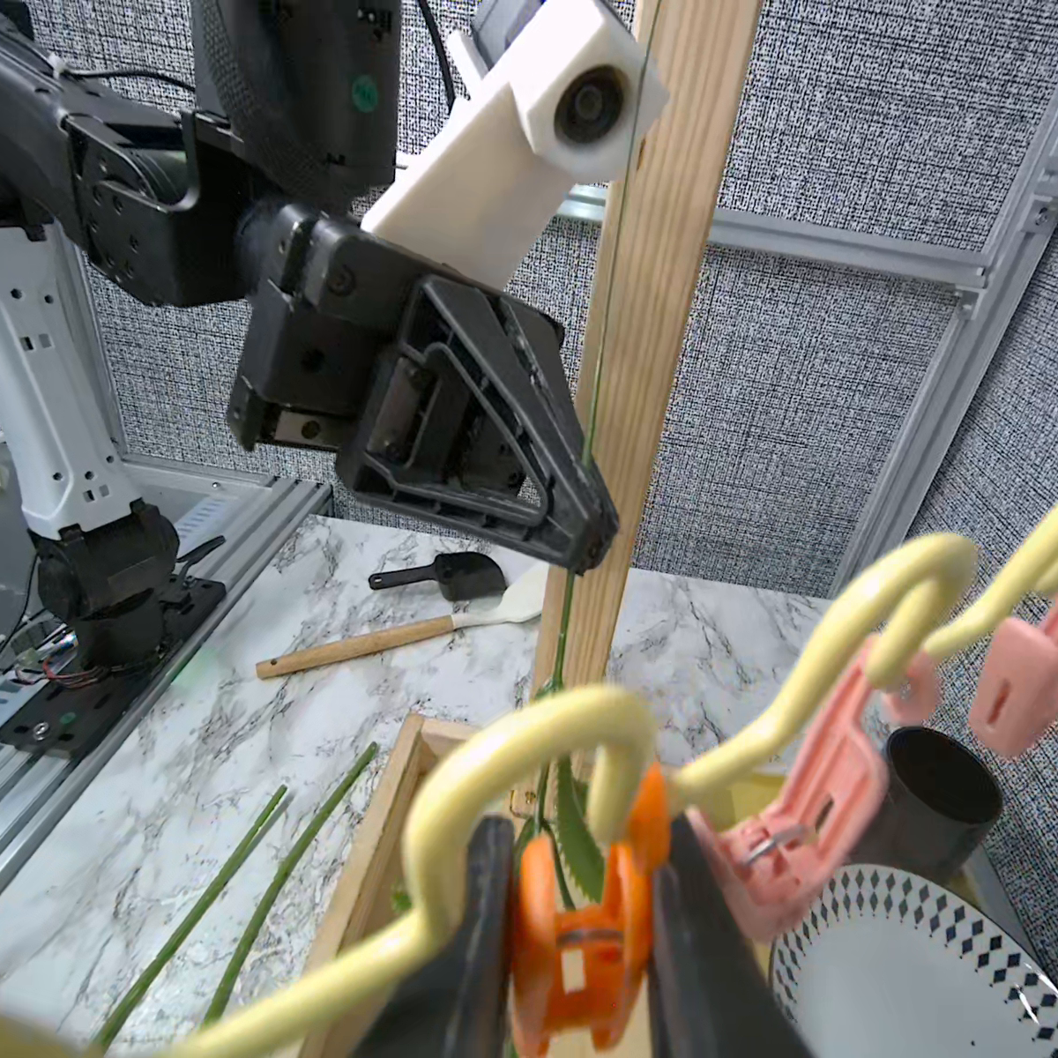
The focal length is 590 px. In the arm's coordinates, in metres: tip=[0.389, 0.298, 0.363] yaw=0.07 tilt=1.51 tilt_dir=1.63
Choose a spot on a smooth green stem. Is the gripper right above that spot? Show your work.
Smooth green stem: at (306, 839)
Going straight down, the gripper lands: below the image
Gap right in the image ~ -0.143 m
Gap up in the image ~ 0.207 m
Image right, in the arm's axes = (cos(yaw), sin(yaw)) = (cos(0.07), sin(0.07)) = (0.998, 0.070)
Image up, in the arm's axes = (-sin(yaw), cos(yaw)) = (-0.070, 0.998)
Move = gap right * image right + gap up * image up = -0.143 * (0.998, 0.070) + 0.207 * (-0.070, 0.998) = (-0.157, 0.197) m
New position = tip + move = (0.389, 0.298) + (-0.157, 0.197) = (0.232, 0.495) m
Distance to move = sqrt((-0.157)**2 + 0.197**2) = 0.252 m
Lined up (within 0.02 m)? 0.252 >= 0.02, so no
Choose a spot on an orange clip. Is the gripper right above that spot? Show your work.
Orange clip: at (606, 931)
Going straight down, the gripper lands: below the image
Gap right in the image ~ 0.002 m
Gap up in the image ~ -0.015 m, after correcting for the viewing angle (in raw pixels, the point is above the landing spot)
Image right, in the arm's axes = (cos(yaw), sin(yaw)) = (cos(0.07), sin(0.07)) = (0.998, 0.070)
Image up, in the arm's axes = (-sin(yaw), cos(yaw)) = (-0.070, 0.998)
Move = gap right * image right + gap up * image up = 0.002 * (0.998, 0.070) + (-0.015) * (-0.070, 0.998) = (0.003, -0.015) m
New position = tip + move = (0.389, 0.298) + (0.003, -0.015) = (0.392, 0.283) m
Distance to move = sqrt(0.003**2 + (-0.015)**2) = 0.015 m
Lined up (within 0.02 m)? 0.015 < 0.02, so yes
